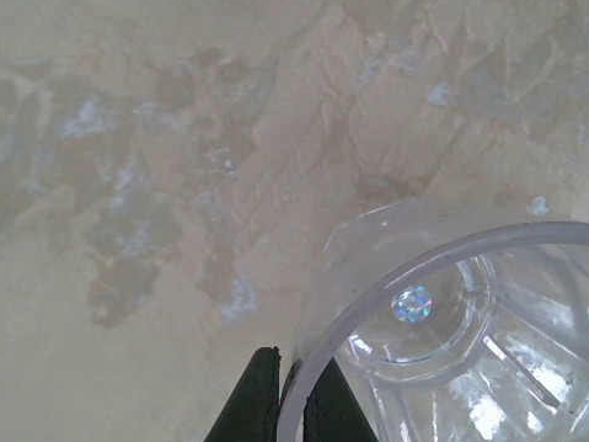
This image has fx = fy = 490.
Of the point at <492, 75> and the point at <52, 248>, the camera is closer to the point at <492, 75>.
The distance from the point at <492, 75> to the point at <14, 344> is 230 millimeters.
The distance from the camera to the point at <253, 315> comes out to 194 millimeters.
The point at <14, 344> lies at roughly 217 millimeters from the camera.
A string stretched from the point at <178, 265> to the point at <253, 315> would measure 38 millimeters.
